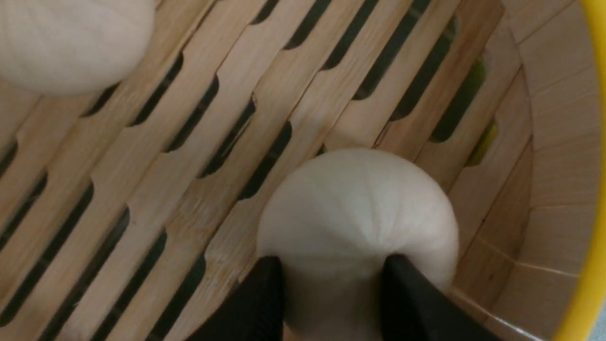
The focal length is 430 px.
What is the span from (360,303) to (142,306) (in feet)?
0.242

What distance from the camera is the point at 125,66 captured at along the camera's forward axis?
14.3 cm

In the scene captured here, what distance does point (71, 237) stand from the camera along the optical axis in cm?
14.0

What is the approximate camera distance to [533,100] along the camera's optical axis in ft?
0.530

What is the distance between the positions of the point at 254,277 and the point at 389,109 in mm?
81

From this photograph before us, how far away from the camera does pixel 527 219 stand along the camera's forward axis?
0.525 ft

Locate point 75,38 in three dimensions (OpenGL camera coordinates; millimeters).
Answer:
(-78, 46, -141)

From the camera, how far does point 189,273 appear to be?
0.464 feet

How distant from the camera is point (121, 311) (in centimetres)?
14.1

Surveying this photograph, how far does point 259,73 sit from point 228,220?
0.165 feet

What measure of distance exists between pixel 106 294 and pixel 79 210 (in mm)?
29

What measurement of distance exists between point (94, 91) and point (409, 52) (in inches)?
4.27

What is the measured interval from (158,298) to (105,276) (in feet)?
0.060

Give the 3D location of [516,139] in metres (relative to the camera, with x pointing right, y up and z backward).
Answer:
(0.076, 0.015, -0.160)

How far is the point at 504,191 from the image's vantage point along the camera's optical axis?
0.522ft

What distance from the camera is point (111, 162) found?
14.2 centimetres

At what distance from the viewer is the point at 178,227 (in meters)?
0.142

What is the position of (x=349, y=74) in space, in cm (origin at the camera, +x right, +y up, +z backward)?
(1.3, 3.5, -14.6)
